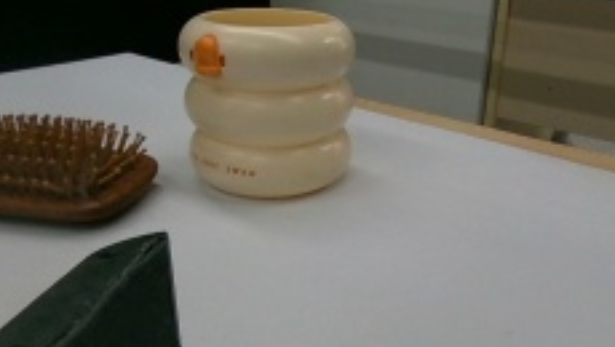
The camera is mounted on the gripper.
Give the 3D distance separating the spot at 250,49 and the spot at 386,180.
approx 12.9 centimeters
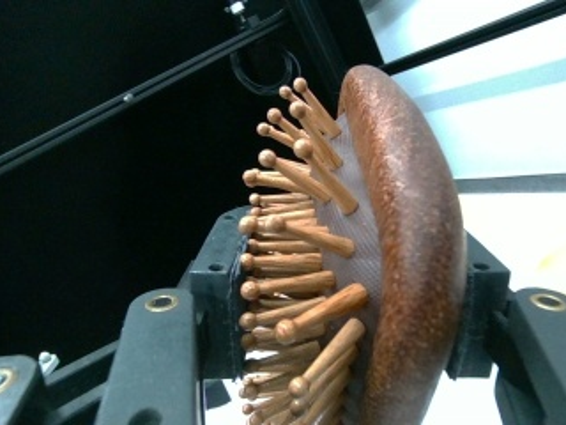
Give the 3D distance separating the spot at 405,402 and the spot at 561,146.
approx 155.1 centimeters
